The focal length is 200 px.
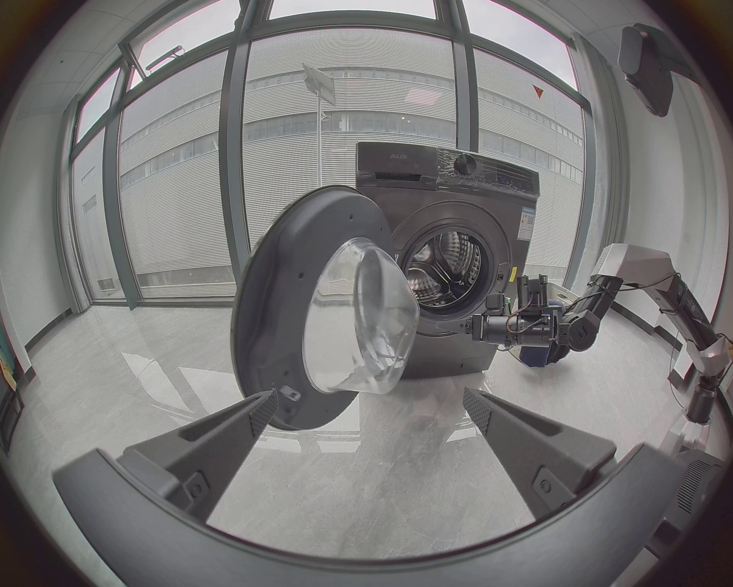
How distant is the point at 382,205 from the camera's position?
0.501 metres

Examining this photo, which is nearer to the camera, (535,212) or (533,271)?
(535,212)

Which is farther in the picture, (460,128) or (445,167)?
(460,128)

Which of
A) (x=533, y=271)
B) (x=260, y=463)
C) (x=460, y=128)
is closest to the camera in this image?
(x=260, y=463)

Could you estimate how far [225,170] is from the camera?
2.978 feet

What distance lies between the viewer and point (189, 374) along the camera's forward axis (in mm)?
726

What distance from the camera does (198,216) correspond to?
1.113 meters

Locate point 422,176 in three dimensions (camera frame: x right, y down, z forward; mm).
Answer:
(146, -303, 462)

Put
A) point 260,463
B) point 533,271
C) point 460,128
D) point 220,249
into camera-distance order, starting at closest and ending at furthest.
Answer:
point 260,463 → point 460,128 → point 220,249 → point 533,271

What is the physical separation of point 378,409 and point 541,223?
1877 millimetres

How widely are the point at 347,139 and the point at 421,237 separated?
0.938 meters

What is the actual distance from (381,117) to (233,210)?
1.073 metres

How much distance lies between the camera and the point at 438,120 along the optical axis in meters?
0.960

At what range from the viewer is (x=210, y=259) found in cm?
125.4

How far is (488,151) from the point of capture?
105.6 cm

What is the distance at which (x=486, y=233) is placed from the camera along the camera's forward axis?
536 mm

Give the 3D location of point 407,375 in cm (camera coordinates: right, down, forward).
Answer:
(17.3, 33.9, 77.1)

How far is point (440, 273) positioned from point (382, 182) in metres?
0.514

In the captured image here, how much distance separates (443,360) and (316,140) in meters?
1.369

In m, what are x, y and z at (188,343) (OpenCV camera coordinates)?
(-1.063, 0.302, 0.922)

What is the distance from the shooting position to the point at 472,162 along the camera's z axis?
0.439 meters

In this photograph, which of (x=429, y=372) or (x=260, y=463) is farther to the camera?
(x=429, y=372)

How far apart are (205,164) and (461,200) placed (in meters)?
1.572
